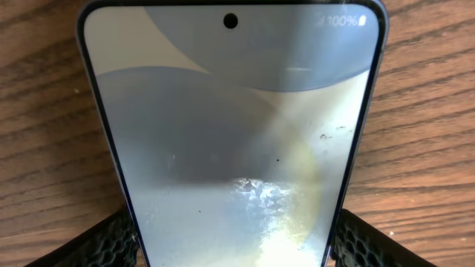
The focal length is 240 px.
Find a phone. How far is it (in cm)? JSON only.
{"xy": [233, 80], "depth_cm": 6.3}
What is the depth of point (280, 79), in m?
0.063
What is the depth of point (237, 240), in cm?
8.9
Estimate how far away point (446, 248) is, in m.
0.113
